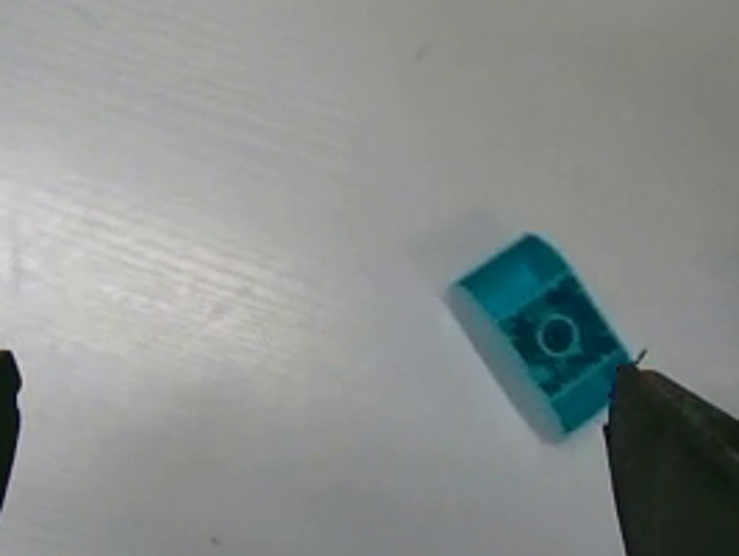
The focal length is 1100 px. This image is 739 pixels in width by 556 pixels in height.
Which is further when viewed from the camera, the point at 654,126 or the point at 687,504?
the point at 654,126

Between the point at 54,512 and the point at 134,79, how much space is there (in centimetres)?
14.8

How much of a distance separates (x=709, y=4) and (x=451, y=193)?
0.124m

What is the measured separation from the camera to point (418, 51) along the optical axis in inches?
15.35

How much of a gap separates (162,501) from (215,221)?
3.78 inches

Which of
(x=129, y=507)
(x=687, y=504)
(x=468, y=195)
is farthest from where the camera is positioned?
(x=468, y=195)

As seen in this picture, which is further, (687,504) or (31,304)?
(31,304)

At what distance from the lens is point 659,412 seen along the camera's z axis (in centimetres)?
12.7

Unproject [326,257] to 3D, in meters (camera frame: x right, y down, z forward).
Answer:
(-0.015, -0.007, 0.378)

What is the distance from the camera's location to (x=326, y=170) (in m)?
0.381

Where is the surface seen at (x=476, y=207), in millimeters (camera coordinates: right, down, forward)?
(38, -25, 388)

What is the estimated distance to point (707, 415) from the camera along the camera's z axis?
12.1 cm

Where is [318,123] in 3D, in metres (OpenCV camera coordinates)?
(-0.018, -0.054, 0.382)

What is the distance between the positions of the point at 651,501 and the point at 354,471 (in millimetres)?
251

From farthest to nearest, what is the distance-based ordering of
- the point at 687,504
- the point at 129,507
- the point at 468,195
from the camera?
the point at 468,195 → the point at 129,507 → the point at 687,504

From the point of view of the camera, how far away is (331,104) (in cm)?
38.4

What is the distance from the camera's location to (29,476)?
1.173ft

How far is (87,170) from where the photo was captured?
0.369 m

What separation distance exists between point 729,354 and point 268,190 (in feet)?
0.577

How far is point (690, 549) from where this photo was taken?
114 millimetres

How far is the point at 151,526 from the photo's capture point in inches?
14.24

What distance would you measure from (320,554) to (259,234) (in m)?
0.110
